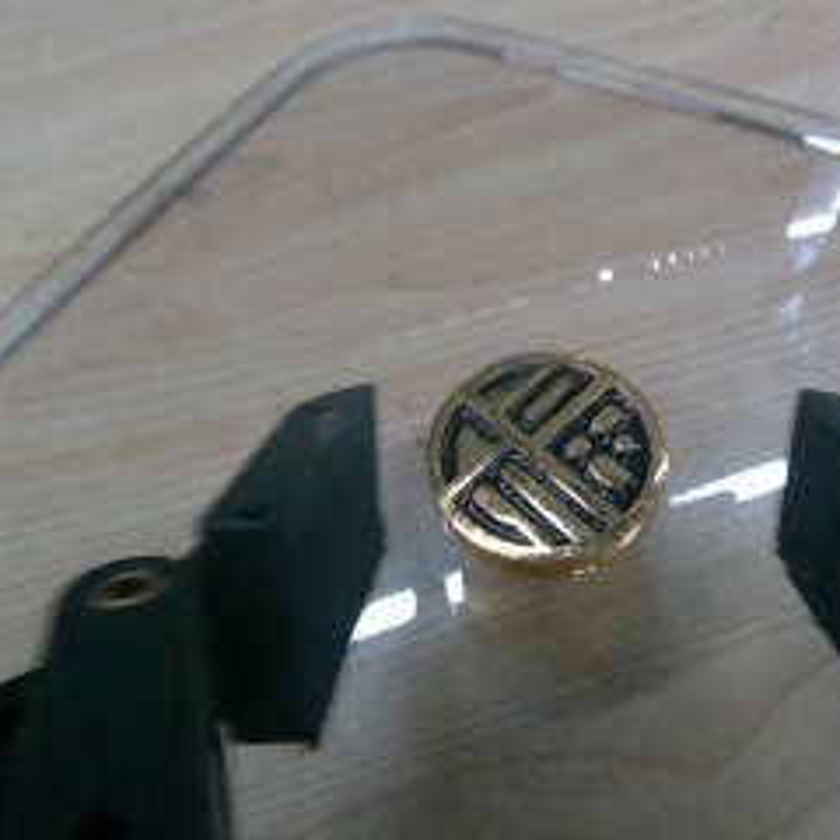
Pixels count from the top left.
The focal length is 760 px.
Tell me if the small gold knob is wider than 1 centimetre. yep
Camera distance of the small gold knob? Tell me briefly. About 10.3 centimetres.
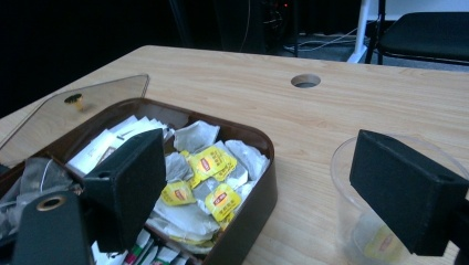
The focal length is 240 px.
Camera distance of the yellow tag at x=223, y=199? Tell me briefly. About 21.7 centimetres.
